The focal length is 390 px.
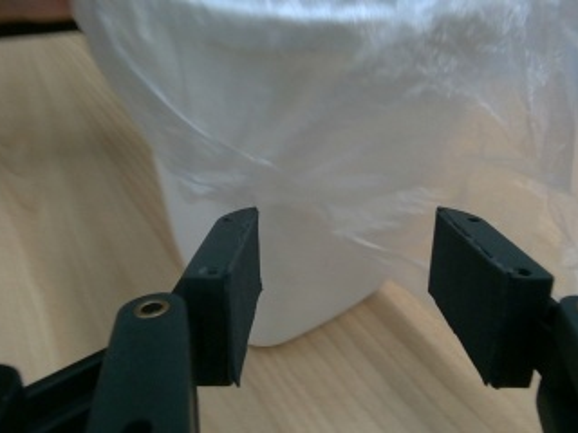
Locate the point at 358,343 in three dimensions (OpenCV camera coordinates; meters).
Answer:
(0.035, 0.064, 0.197)

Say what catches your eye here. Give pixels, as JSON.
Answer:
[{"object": "bin", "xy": [309, 289]}, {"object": "bag", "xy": [400, 136]}]

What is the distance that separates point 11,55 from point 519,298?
0.505 m

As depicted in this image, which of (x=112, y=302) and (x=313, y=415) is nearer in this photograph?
(x=313, y=415)

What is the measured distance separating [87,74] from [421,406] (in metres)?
0.403

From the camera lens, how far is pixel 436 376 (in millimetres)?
186

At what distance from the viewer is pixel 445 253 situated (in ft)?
0.295

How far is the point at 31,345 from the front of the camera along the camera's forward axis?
18.7cm

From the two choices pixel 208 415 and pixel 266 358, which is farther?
pixel 266 358

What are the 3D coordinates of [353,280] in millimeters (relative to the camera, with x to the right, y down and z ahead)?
(32, 32, 195)

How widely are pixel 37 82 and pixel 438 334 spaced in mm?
401

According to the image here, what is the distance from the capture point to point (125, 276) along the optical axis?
0.219m

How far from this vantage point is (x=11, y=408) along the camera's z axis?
5.5cm

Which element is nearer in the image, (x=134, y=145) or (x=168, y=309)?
(x=168, y=309)

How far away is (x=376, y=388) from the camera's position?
0.180 metres

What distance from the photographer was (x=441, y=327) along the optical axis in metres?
0.206

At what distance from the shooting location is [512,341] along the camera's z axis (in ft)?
0.228
